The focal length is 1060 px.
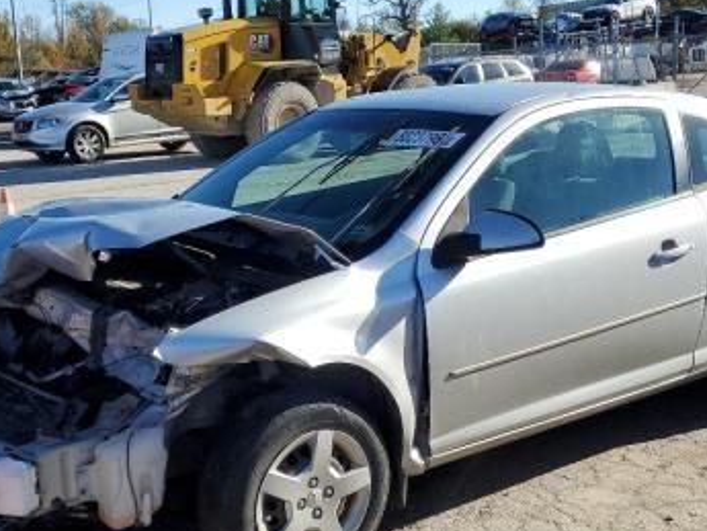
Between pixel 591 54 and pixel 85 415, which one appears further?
pixel 591 54

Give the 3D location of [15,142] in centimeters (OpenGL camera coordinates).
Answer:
(-628, 228, -1968)

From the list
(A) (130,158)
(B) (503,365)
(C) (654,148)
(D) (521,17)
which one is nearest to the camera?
(B) (503,365)

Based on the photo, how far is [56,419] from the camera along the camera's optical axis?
11.3ft

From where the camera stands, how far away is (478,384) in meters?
3.84

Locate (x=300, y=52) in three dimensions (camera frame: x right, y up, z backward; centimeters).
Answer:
(-88, 349, -1765)

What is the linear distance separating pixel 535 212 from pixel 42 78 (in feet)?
154

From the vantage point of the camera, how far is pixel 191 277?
3.86 metres

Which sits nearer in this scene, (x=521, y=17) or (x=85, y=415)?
(x=85, y=415)

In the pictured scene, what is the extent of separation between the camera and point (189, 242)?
156 inches

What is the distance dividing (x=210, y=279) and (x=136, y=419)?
27.9 inches

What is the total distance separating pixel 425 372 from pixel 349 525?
0.59 metres

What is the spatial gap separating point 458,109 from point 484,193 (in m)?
0.49

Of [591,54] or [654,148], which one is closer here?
[654,148]

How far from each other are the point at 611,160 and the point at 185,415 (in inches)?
85.5

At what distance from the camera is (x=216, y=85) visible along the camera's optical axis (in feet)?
55.5

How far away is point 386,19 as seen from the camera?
79.9ft

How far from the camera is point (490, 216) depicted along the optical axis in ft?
12.4

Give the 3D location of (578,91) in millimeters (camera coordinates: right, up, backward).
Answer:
(957, 737, -4600)

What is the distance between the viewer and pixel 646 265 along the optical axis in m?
4.33

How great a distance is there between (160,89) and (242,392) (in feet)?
47.7

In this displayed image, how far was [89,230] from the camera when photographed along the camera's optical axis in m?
3.52

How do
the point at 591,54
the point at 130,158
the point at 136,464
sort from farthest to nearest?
the point at 591,54 > the point at 130,158 > the point at 136,464
